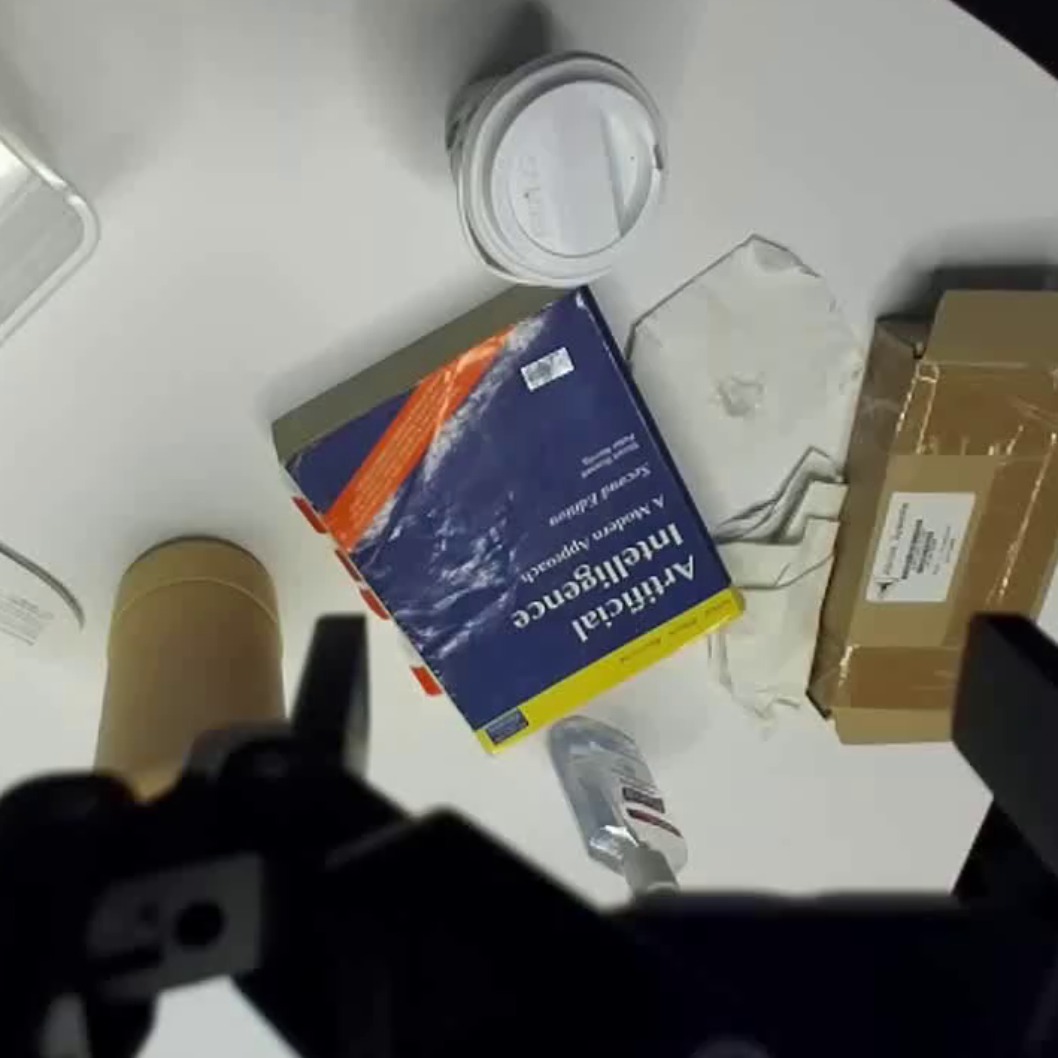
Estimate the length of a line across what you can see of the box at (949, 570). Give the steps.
True span: about 29.6 cm
Edge pixels: (913, 741), (1009, 292)
Span in the image = sqrt((1009 - 913)^2 + (741 - 292)^2) = 459 px
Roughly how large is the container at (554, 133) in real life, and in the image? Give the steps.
True span: about 9.7 cm
Edge pixels: (541, 61), (582, 284)
Span in the image = sqrt((582 - 541)^2 + (284 - 61)^2) = 227 px
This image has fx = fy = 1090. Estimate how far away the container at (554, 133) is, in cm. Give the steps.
Depth = focal length * true span / span in the image = 1090 * 9.7 / 227 = 46.6 cm
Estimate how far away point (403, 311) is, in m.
0.595
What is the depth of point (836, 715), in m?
0.720
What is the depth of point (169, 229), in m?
0.553
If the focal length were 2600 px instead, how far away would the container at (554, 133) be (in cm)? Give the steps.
Depth = focal length * true span / span in the image = 2600 * 9.7 / 227 = 111.1 cm
